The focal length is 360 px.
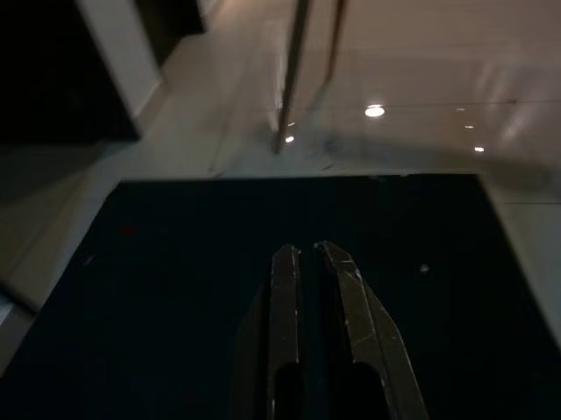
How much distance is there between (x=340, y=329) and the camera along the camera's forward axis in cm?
7.5

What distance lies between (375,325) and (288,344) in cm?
1.9

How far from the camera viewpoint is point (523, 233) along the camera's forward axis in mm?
969

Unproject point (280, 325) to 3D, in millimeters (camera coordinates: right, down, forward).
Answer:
(-1, 24, 72)

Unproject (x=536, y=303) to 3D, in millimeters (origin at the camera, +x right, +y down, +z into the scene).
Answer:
(596, 222, 847)

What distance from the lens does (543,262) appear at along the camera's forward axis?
2.991ft

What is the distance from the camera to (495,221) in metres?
0.999

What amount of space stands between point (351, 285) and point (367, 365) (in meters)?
0.021

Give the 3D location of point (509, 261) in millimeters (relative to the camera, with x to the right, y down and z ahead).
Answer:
(578, 133, 921)

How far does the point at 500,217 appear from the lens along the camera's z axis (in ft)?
3.314

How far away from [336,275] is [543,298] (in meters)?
0.997

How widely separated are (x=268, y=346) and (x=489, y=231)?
107.1cm

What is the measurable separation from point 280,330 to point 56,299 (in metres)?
1.096

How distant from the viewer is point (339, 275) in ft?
0.285

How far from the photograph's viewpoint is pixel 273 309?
0.251ft

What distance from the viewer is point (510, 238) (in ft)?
3.167

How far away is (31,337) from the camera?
89.4 cm
